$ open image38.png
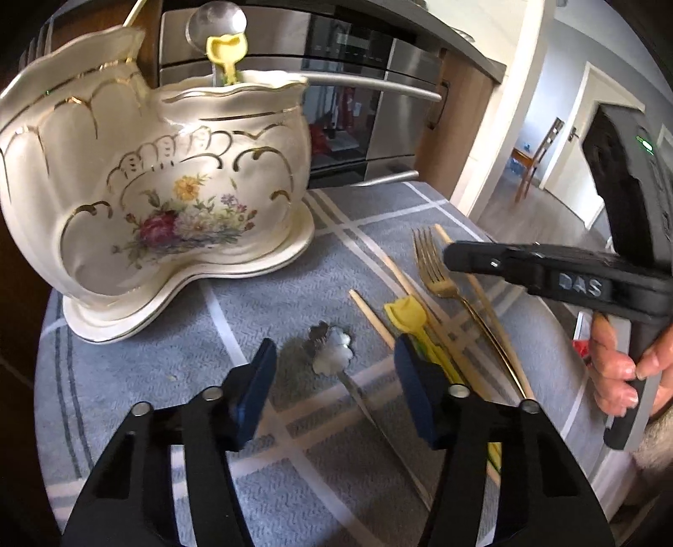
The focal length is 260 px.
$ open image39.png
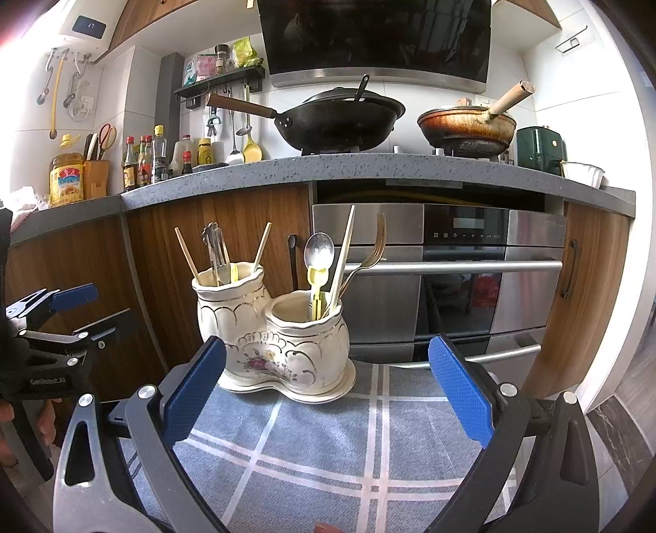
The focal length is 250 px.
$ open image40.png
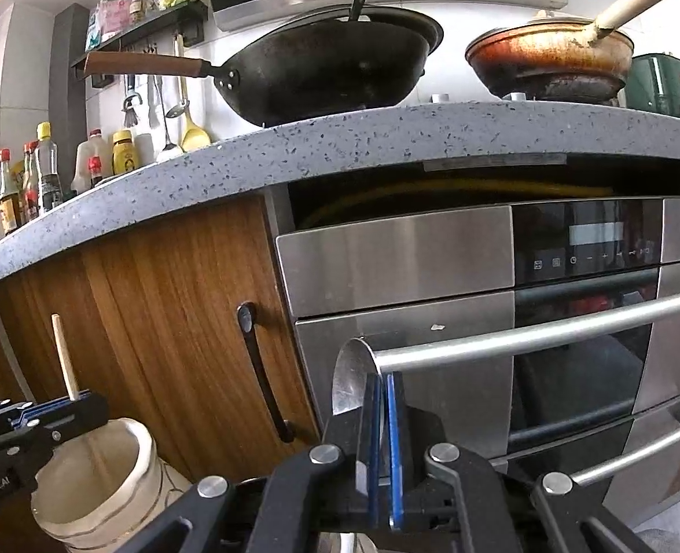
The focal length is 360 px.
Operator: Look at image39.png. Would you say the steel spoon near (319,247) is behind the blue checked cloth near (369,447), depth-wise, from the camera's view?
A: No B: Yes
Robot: B
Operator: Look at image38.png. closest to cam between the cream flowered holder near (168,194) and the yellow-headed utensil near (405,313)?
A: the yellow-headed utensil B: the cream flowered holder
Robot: B
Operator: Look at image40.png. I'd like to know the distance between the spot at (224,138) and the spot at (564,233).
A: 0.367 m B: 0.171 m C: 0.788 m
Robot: C
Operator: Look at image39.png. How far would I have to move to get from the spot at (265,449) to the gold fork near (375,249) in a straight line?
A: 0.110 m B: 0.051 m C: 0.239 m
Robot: C
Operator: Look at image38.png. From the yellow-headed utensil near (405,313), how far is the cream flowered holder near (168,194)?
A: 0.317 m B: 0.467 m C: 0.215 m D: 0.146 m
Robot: D
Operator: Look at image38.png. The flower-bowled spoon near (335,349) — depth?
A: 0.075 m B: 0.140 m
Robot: B
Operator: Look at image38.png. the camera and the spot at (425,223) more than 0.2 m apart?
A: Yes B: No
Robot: A
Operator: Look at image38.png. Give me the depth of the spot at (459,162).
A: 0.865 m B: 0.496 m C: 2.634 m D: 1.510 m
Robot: A
